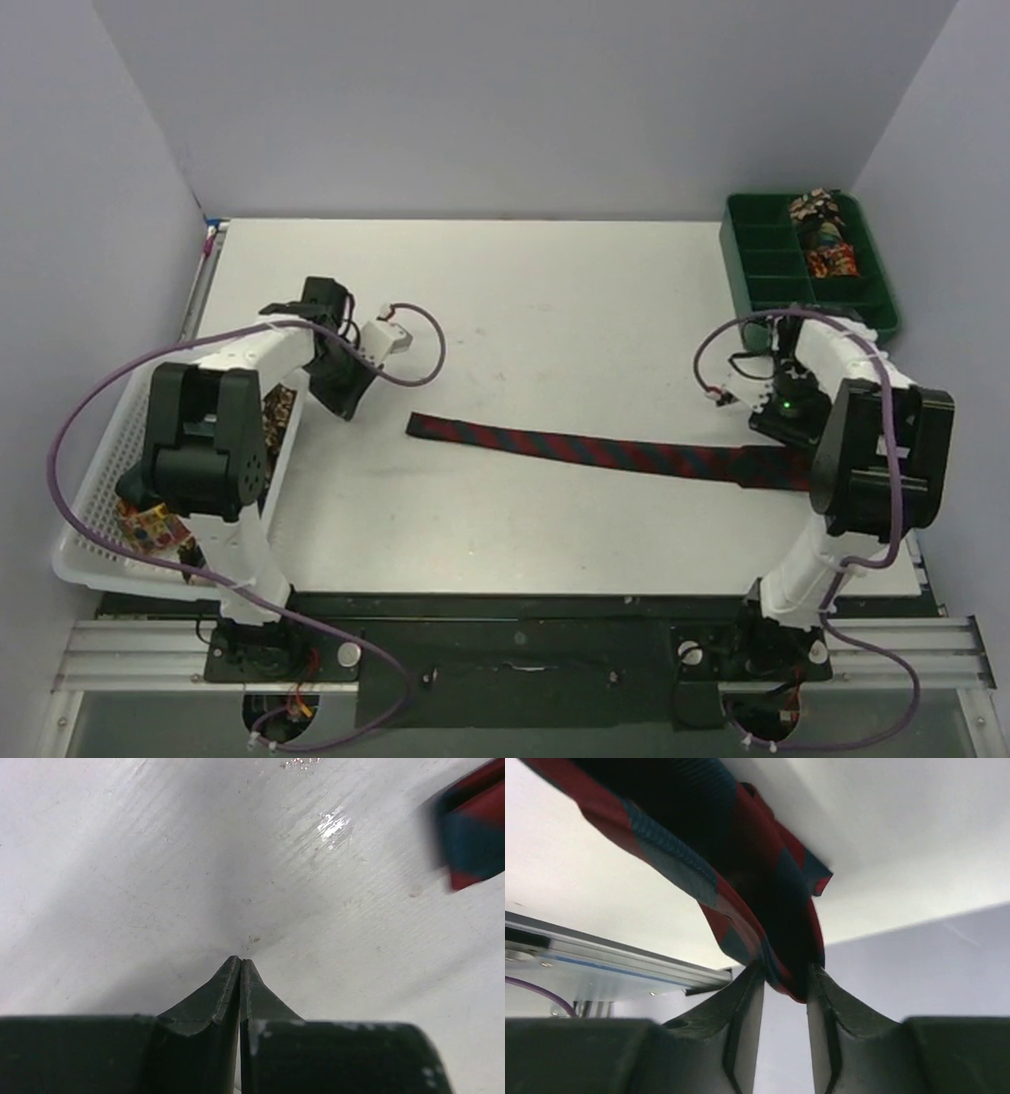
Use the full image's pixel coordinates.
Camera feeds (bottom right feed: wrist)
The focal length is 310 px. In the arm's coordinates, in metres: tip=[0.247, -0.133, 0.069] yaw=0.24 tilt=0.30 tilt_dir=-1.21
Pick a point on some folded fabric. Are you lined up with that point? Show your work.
Folded fabric: at (725, 864)
Where the gripper would land: (783, 962)
Offset right in the picture ≈ -0.024 m
Offset up in the picture ≈ 0.034 m
Picture right, in the arm's axes = (cos(yaw), sin(yaw)) = (cos(0.24), sin(0.24)) = (0.971, 0.238)
Picture up, in the arm's axes = (-sin(yaw), cos(yaw)) = (-0.238, 0.971)
Move = offset right × picture right + offset up × picture up = -0.024 × (0.971, 0.238) + 0.034 × (-0.238, 0.971) = (-0.031, 0.027) m
Goal = tip + move = (0.247, -0.133) + (-0.031, 0.027) = (0.216, -0.106) m
Length of the move = √((-0.031)² + 0.027²) = 0.041 m
Lined up (within 0.02 m)? 0.041 ≥ 0.02, so no
